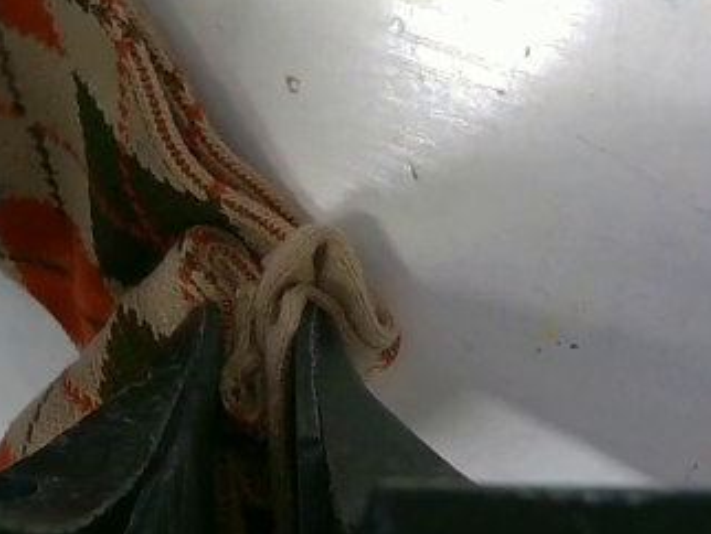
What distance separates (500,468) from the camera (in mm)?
158

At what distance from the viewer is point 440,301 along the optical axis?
14.8cm

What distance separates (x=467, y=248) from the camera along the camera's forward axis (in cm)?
14.0

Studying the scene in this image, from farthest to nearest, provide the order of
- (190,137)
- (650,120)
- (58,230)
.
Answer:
(58,230), (190,137), (650,120)

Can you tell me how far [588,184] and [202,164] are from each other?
0.06 metres

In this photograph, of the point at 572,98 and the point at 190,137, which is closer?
the point at 572,98

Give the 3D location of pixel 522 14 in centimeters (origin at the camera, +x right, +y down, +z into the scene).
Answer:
(2.3, -3.5, 11.9)

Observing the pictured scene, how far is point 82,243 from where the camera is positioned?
0.552 feet

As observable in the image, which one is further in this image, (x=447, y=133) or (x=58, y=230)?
(x=58, y=230)

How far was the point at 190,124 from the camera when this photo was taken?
0.480 ft

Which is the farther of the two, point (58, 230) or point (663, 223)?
point (58, 230)

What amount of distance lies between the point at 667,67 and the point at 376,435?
0.06 meters

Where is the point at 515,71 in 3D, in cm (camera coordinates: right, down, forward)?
(2.2, -2.8, 12.3)

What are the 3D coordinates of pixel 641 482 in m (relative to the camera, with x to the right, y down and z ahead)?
(0.046, 0.034, 0.145)

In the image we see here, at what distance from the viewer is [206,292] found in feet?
0.47

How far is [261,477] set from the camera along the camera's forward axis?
137 mm

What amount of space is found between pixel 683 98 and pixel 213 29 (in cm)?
7.6

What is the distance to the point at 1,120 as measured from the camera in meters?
0.16

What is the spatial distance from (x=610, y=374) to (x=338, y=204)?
0.168 feet

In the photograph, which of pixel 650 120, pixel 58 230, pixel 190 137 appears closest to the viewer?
pixel 650 120

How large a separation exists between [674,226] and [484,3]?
0.132 feet

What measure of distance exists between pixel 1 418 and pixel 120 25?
14.8 centimetres

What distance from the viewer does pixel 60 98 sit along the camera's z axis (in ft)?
0.50
